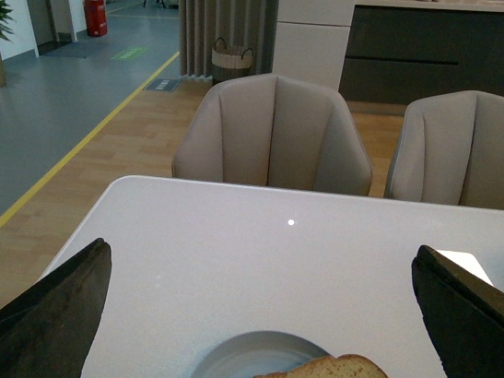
Where should a robot be, left or right of the bread located at column 348, row 373, to push it away from the side edge of the picture it's nearest?
Options: right | left
-> right
When the bread located at column 348, row 373 is dragged toward the photo's centre, which side of it leads, right or left?
Options: left | right
-> left
